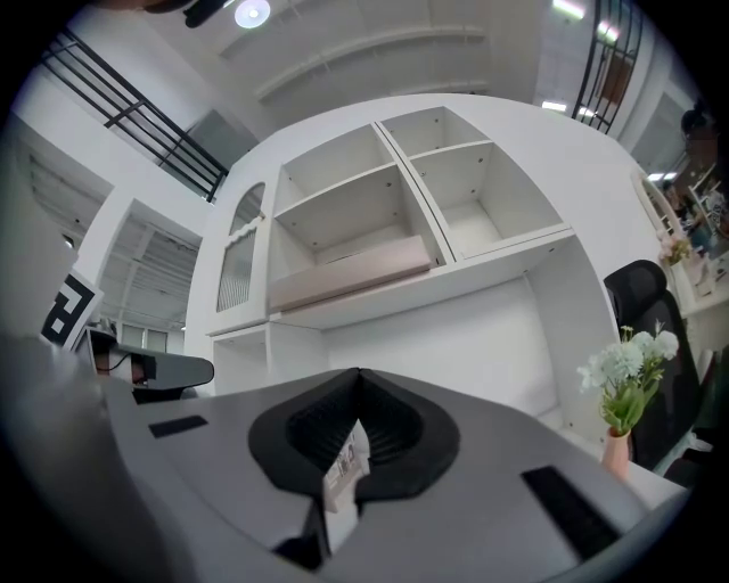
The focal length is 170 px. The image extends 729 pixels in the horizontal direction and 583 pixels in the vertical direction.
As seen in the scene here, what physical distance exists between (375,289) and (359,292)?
30 mm

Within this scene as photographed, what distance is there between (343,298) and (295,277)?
111 mm

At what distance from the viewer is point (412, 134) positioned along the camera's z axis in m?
0.547

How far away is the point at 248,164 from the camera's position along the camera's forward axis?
1534 millimetres

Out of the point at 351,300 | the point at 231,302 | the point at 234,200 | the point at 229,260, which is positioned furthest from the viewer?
the point at 234,200

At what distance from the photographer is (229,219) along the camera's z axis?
1.963 ft

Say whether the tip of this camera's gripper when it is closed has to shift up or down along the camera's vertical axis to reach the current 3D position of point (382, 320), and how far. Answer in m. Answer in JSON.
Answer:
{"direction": "down", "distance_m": 0.051}

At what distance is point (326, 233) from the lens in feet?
2.001

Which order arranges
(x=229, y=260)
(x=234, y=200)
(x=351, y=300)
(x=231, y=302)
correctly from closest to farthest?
(x=351, y=300)
(x=231, y=302)
(x=229, y=260)
(x=234, y=200)

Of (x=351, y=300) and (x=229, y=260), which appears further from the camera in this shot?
(x=229, y=260)

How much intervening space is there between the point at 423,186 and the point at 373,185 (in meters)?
0.162

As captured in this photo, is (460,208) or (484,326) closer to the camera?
(484,326)

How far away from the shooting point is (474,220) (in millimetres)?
528

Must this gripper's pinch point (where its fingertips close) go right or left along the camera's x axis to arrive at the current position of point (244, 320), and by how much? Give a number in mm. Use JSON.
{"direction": "left", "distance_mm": 294}

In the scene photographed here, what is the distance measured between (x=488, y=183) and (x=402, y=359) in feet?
2.068

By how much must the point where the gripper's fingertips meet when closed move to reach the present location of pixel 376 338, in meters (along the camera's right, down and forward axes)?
(0.049, 0.108, 0.426)

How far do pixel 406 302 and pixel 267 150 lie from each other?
220.2 cm

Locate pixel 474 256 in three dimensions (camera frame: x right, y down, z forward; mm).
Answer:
(197, -56, 271)

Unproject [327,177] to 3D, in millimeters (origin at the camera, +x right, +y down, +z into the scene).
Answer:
(-163, -510, 699)

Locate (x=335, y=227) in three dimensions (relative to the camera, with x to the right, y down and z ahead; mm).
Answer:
(-98, -217, 586)

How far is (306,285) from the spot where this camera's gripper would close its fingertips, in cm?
24.7

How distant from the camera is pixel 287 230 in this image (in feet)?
1.791

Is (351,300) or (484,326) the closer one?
(351,300)

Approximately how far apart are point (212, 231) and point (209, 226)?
0.218 m

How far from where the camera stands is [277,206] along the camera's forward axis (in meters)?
0.516

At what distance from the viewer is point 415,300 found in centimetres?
41.7

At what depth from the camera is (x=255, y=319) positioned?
0.367 metres
